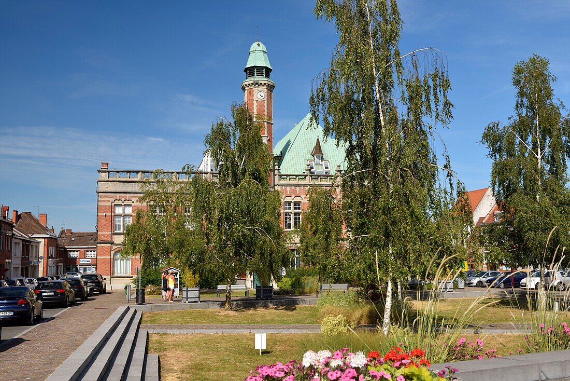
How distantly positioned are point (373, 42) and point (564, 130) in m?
12.5

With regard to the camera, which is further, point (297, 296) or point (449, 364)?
point (297, 296)

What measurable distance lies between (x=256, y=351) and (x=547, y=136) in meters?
18.0

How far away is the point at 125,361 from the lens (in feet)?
36.7

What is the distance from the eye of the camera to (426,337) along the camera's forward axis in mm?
8219

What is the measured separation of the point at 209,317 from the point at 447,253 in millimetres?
10694

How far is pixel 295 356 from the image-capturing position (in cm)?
1282

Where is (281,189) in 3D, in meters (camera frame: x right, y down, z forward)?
(-0.37, -0.12, 50.16)

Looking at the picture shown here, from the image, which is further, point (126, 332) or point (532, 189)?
point (532, 189)

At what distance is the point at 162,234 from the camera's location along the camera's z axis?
33.8 meters

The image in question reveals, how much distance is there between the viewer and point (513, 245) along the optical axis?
2466 centimetres

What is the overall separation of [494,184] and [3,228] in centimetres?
4917

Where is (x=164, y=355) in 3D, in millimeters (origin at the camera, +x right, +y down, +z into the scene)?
(-3030, 4151, 13266)

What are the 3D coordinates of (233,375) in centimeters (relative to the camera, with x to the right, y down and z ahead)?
(-108, 385, 1100)

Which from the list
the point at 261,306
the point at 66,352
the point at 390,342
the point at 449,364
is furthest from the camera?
the point at 261,306

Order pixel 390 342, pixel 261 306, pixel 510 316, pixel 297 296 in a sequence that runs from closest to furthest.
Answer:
pixel 390 342 → pixel 510 316 → pixel 261 306 → pixel 297 296

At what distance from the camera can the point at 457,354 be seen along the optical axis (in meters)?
8.59

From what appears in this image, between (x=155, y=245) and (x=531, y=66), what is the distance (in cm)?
2386

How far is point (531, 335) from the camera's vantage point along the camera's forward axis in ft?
29.1

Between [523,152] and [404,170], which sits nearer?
[404,170]

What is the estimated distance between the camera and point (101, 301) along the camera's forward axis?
31.3 m

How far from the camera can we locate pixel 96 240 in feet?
149

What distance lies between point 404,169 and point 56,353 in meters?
10.9
